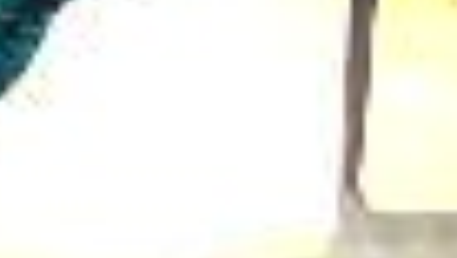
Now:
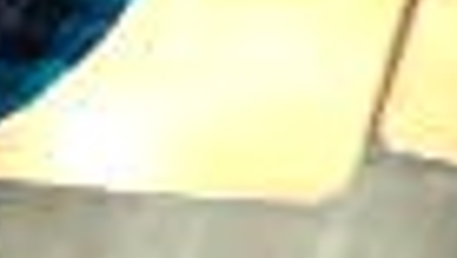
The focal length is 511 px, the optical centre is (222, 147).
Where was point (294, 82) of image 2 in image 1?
[267, 163]
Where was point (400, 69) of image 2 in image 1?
[368, 138]
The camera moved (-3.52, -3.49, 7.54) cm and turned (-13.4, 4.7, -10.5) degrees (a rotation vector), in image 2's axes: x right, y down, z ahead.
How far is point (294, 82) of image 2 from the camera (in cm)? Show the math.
Same point in image 1: (267, 163)
Lens distortion: small
Without the rotation = (267, 163) rotated by (13.4, -4.7, 10.5) degrees = (233, 47)
Disparity in x = 233 - 294 = -61 px
Pixels from centre = 233 - 222 = 11 px
Depth = (focal length * move right - pixels from centre * move ahead) / disparity = (511 * (-3.52) - 11 * 7.54) / (-61) = (-1798.72 - 82.94) / (-61) = -1881.66 / (-61) = 30.8 cm
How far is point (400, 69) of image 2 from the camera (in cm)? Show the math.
Same point in image 1: (368, 138)
Lens distortion: too large to triangulate
Depth by eye: about 40.1 cm
